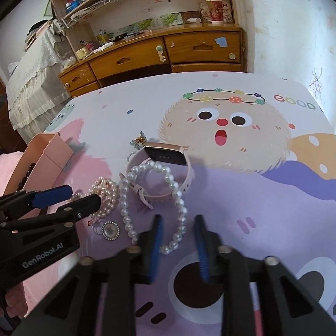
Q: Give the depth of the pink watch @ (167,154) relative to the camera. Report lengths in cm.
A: 15.6
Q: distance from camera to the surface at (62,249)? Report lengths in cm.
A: 7.6
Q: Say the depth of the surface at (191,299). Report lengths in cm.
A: 9.1
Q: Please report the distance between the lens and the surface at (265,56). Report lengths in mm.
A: 254
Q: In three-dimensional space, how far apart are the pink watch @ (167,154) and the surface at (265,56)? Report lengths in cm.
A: 35.8
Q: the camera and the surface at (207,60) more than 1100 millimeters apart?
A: No.
